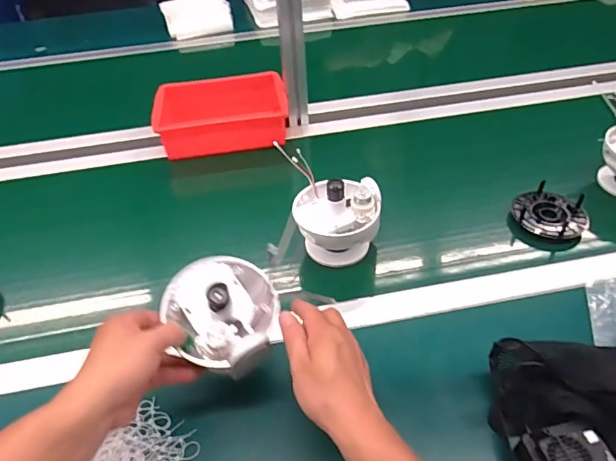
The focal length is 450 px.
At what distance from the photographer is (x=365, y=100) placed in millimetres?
986

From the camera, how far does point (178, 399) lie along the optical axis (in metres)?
0.513

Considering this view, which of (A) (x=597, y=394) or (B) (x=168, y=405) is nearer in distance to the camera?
(A) (x=597, y=394)

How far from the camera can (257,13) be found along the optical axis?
1289 millimetres

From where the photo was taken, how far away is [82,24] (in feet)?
4.610

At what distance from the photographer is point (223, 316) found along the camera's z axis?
0.461 meters

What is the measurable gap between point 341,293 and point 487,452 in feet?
0.974

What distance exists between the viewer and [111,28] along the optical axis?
129.4 cm

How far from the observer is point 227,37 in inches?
49.99

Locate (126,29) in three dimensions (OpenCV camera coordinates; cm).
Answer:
(-50.8, -56.3, 126.8)

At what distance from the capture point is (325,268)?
26.88 inches

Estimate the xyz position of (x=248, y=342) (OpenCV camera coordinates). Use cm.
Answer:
(-5.7, 10.8, 43.7)

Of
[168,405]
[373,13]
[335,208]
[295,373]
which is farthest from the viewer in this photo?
[373,13]

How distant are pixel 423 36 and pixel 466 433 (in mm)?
1337

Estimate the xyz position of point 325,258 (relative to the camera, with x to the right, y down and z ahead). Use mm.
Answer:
(25, 40, 644)

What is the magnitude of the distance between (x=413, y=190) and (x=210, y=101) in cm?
43.8

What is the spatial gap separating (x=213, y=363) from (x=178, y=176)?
21.39 inches

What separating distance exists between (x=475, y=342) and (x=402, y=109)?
0.538m

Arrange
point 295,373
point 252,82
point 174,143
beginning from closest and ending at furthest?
point 295,373 → point 174,143 → point 252,82

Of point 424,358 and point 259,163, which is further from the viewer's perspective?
point 259,163

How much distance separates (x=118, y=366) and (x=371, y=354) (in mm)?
285

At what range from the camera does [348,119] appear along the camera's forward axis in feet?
3.020

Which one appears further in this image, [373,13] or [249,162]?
[373,13]
